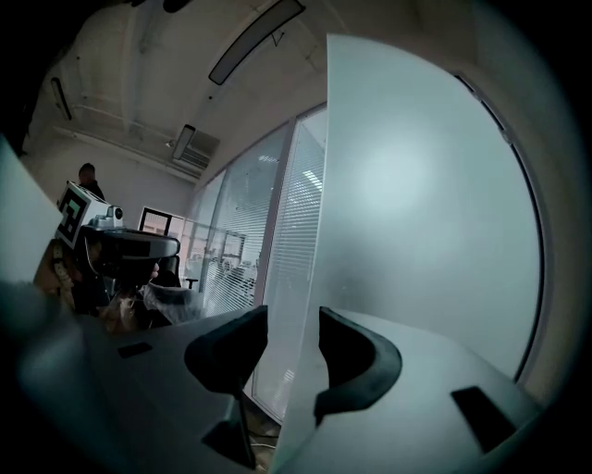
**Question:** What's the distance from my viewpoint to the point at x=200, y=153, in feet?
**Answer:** 9

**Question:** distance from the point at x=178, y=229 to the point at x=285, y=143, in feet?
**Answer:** 14

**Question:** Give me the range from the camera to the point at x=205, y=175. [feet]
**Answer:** 9

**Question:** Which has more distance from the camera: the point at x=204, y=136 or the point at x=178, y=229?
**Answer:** point at x=178, y=229

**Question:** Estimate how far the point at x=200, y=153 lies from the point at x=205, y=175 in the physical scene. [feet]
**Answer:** 2

